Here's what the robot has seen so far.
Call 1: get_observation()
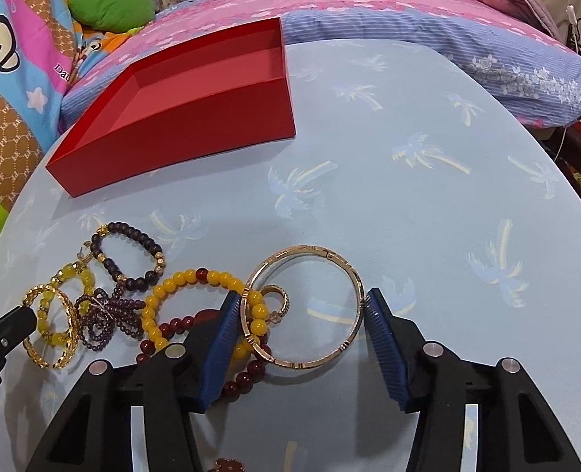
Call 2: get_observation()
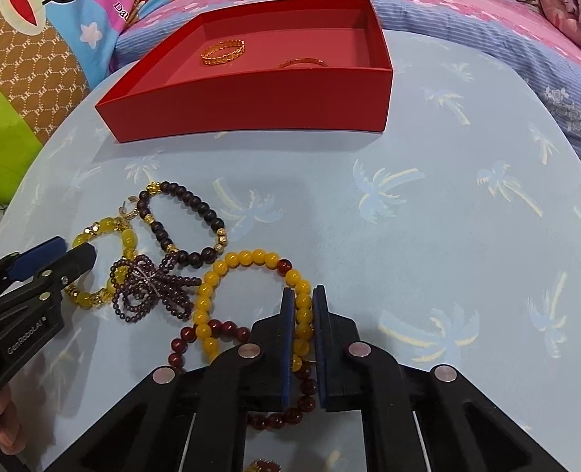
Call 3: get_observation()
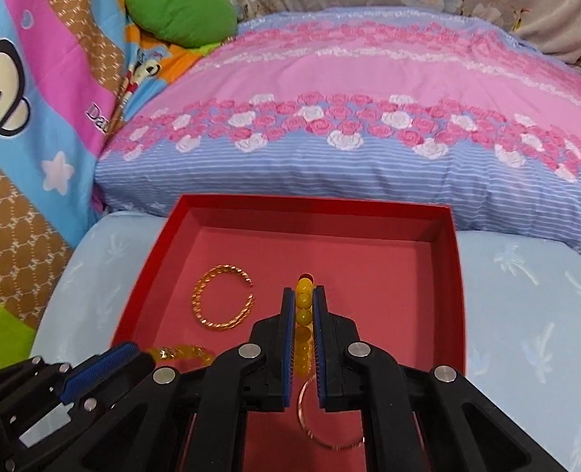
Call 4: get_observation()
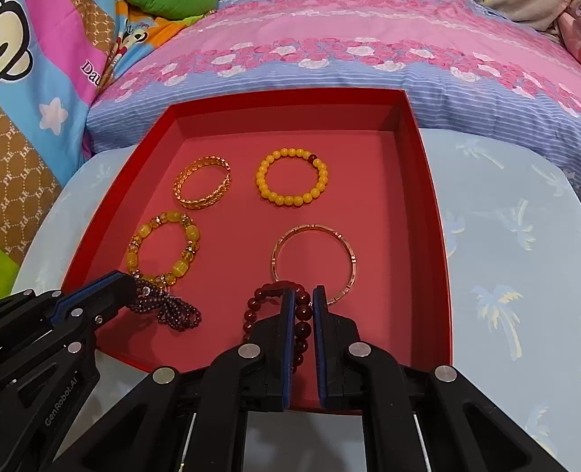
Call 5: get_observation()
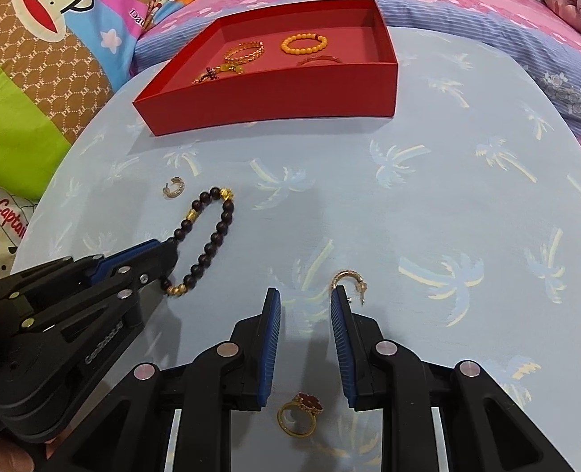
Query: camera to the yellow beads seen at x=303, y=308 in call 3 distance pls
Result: 4.8 inches.
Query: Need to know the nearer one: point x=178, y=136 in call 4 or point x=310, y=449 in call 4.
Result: Point x=310, y=449 in call 4.
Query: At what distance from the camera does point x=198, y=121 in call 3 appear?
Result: 14.0 inches.
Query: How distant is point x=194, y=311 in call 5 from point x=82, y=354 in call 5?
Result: 3.5 inches.
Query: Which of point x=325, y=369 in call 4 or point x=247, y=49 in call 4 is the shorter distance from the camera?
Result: Point x=325, y=369 in call 4.
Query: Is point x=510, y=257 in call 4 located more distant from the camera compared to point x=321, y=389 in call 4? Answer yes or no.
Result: Yes.
